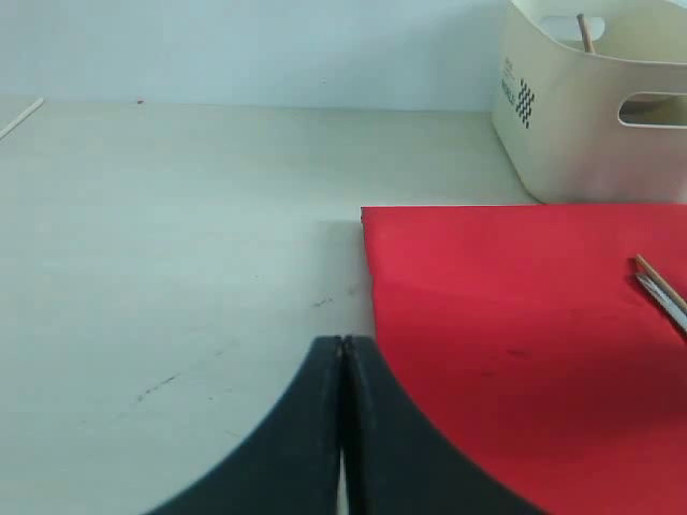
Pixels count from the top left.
When the point at (60, 385) and the point at (411, 192) are compared by camera distance, the farther is the point at (411, 192).
From where the picture was taken, the point at (115, 355) is about 339 mm away.
The image puts the point at (617, 208) at a depth of 465 mm.
